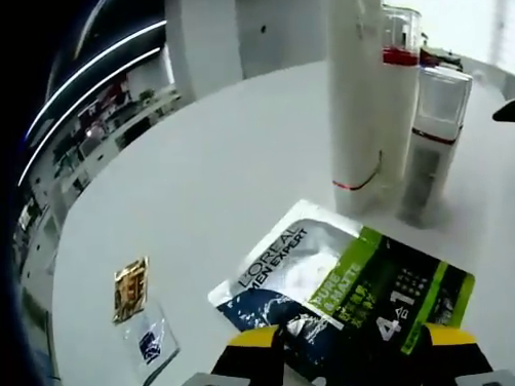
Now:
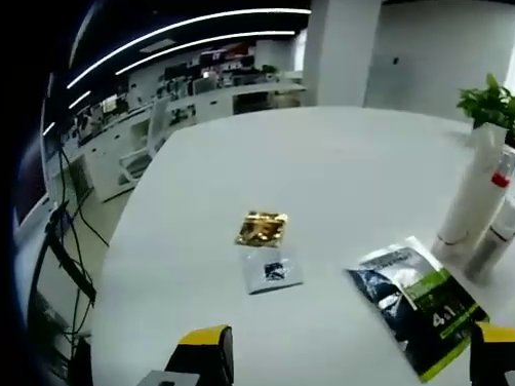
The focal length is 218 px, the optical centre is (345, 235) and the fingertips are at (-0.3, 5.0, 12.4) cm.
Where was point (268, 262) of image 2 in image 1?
[140, 337]
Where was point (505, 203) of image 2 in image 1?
[424, 82]
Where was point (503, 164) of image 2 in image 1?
[395, 39]
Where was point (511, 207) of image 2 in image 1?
[439, 82]
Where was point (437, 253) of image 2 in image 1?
[346, 208]
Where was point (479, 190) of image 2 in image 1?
[367, 77]
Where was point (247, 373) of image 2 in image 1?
out of view
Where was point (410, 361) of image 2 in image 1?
out of view
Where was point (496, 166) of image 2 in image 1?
[382, 36]
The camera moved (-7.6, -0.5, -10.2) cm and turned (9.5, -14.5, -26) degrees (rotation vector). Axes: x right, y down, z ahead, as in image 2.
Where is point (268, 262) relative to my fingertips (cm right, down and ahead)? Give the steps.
Match in image 1: (140, 337)
Lens distortion: too large to triangulate
Depth ≈ 24.3 cm
Right of the camera ≈ -9.1 cm
Down from the camera ≈ 3.2 cm
From the fingertips = (right, down, depth) - fingertips = (-9.1, 3.2, 24.3) - (-0.3, 5.0, 12.4) = (-8.8, -1.8, 11.9) cm
Would closing now pinch that exact spot? no
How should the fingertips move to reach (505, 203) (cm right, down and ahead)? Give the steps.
Match in image 1: (424, 82)
Lens distortion: too large to triangulate
Depth ≈ 18.6 cm
Right of the camera ≈ 17.1 cm
Down from the camera ≈ -3.4 cm
From the fingertips = (right, down, depth) - fingertips = (17.1, -3.4, 18.6) - (-0.3, 5.0, 12.4) = (17.4, -8.4, 6.2) cm
Would closing now pinch that exact spot? no
